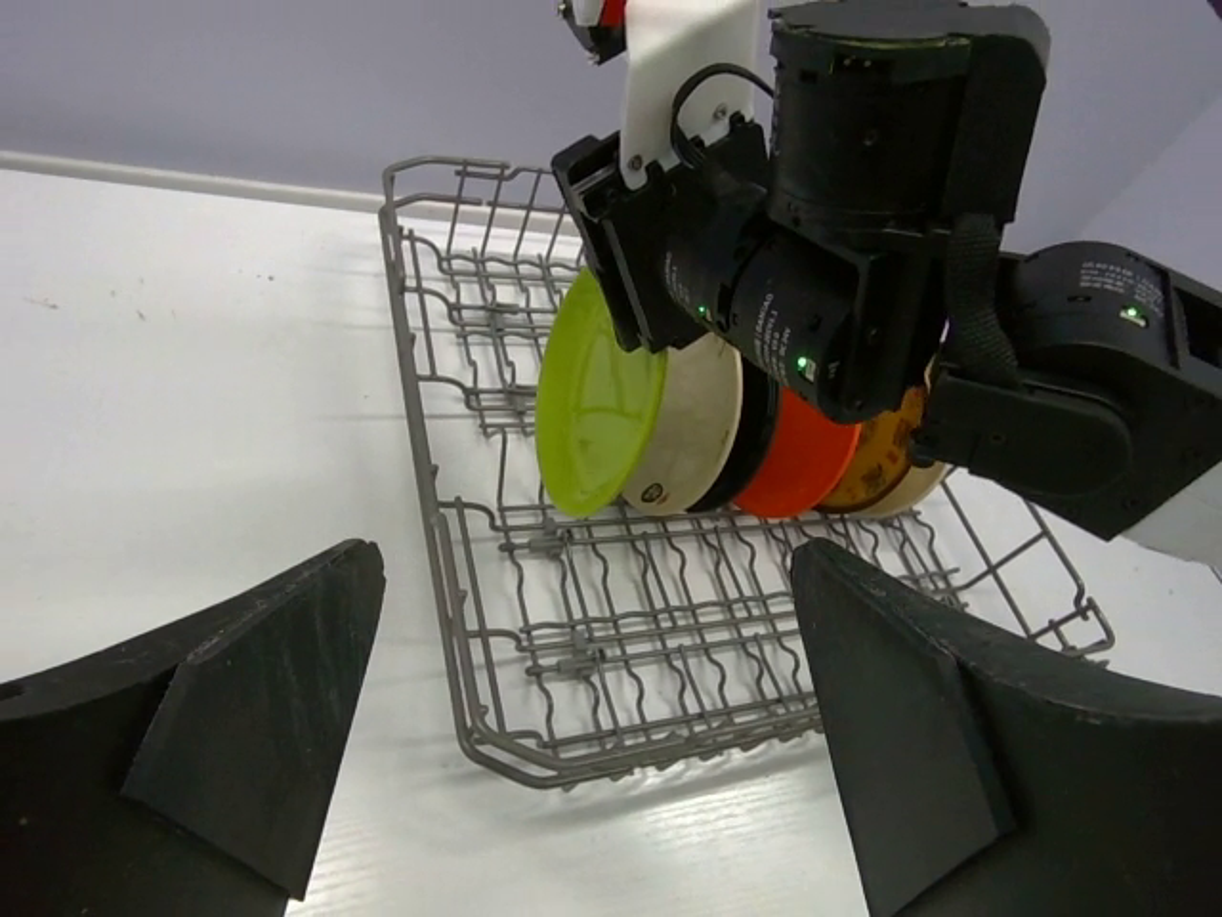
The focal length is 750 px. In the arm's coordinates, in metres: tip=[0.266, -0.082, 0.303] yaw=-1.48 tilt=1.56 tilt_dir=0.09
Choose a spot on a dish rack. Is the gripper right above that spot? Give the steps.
Dish rack: at (617, 640)
Spot straight below the gripper: (428, 848)
Offset right in the picture ≈ 0.098 m
Offset up in the picture ≈ 0.123 m
Picture right, in the arm's axes = (cos(yaw), sin(yaw)) = (cos(-1.48), sin(-1.48)) = (0.091, -0.996)
Picture up, in the arm's axes = (-sin(yaw), cos(yaw)) = (0.996, 0.091)
Move = offset right · picture right + offset up · picture up = 0.098 · (0.091, -0.996) + 0.123 · (0.996, 0.091) = (0.131, -0.086) m
New position = tip + move = (0.266, -0.082) + (0.131, -0.086) = (0.397, -0.168) m
Length of the move = √(0.131² + (-0.086)²) = 0.157 m
Lined up (within 0.02 m)? 0.157 ≥ 0.02, so no
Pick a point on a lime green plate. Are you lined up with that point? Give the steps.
Lime green plate: at (600, 392)
Spot straight below the gripper: (428, 848)
Offset right in the picture ≈ 0.051 m
Offset up in the picture ≈ 0.213 m
Picture right, in the arm's axes = (cos(yaw), sin(yaw)) = (cos(-1.48), sin(-1.48)) = (0.091, -0.996)
Picture up, in the arm's axes = (-sin(yaw), cos(yaw)) = (0.996, 0.091)
Move = offset right · picture right + offset up · picture up = 0.051 · (0.091, -0.996) + 0.213 · (0.996, 0.091) = (0.217, -0.031) m
New position = tip + move = (0.266, -0.082) + (0.217, -0.031) = (0.483, -0.113) m
Length of the move = √(0.217² + (-0.031)²) = 0.219 m
Lined up (within 0.02 m)? 0.219 ≥ 0.02, so no
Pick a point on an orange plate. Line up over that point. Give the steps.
Orange plate: at (812, 447)
Spot straight below the gripper: (428, 848)
Offset right in the picture ≈ 0.207 m
Offset up in the picture ≈ 0.238 m
Picture right, in the arm's axes = (cos(yaw), sin(yaw)) = (cos(-1.48), sin(-1.48)) = (0.091, -0.996)
Picture up, in the arm's axes = (-sin(yaw), cos(yaw)) = (0.996, 0.091)
Move = offset right · picture right + offset up · picture up = 0.207 · (0.091, -0.996) + 0.238 · (0.996, 0.091) = (0.256, -0.185) m
New position = tip + move = (0.266, -0.082) + (0.256, -0.185) = (0.522, -0.267) m
Length of the move = √(0.256² + (-0.185)²) = 0.316 m
Lined up already (within 0.02 m)? 0.316 ≥ 0.02, so no
